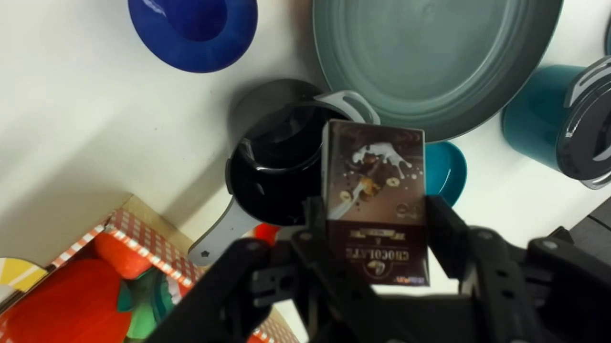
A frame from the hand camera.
Check if the spot at pixel x=18, y=109 is closer to camera than the spot at pixel x=535, y=256.
A) Yes
B) No
-> B) No
How far is the spot at pixel x=106, y=224 to the spot at pixel x=49, y=215?
A) 12.6 cm
B) 6.7 cm
-> A) 12.6 cm
Which is nearest the camera out of the spot at pixel x=168, y=303 and the spot at pixel x=391, y=164?
A) the spot at pixel x=168, y=303
B) the spot at pixel x=391, y=164
-> B) the spot at pixel x=391, y=164
Which is the closer of the two, the spot at pixel x=289, y=25 or the spot at pixel x=106, y=224?
A) the spot at pixel x=106, y=224
B) the spot at pixel x=289, y=25
-> A) the spot at pixel x=106, y=224
Guess how far the spot at pixel x=49, y=215 is from the lens.
A) 32.1 cm
B) 16.5 cm
-> A) 32.1 cm
